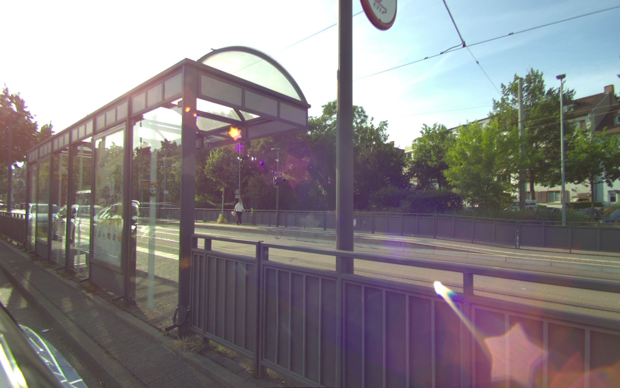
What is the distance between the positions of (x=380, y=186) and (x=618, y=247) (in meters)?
20.6

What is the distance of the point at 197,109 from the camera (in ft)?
10.5

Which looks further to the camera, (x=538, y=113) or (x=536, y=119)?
(x=536, y=119)

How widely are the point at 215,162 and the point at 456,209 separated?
1746cm

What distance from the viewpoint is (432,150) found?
1142 inches

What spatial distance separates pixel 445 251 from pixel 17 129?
56.7 ft

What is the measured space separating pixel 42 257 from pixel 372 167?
2846 centimetres

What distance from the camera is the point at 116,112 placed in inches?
166

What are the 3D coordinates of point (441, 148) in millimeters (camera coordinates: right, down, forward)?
(12679, -4020, 29955)

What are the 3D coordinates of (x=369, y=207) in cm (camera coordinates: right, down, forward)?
(575, 128, 2884)

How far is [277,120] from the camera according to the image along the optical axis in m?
4.78

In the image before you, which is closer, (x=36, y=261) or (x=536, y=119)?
(x=36, y=261)

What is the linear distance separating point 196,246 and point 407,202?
19812 millimetres

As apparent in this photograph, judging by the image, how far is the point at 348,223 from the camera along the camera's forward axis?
15881 millimetres

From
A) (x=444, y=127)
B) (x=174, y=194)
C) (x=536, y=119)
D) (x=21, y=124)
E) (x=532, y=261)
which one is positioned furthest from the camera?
(x=536, y=119)

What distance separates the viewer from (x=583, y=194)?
39994 millimetres

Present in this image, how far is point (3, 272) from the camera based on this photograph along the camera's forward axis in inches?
248

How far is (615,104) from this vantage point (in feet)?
137

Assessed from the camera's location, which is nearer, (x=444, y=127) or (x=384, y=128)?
(x=444, y=127)

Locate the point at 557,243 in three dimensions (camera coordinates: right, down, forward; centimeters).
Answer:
(823, 161, 1049)

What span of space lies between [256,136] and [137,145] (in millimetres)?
1721

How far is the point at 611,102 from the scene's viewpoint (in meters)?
41.2

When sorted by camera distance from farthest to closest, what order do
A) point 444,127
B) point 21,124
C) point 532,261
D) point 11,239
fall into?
point 444,127, point 21,124, point 11,239, point 532,261
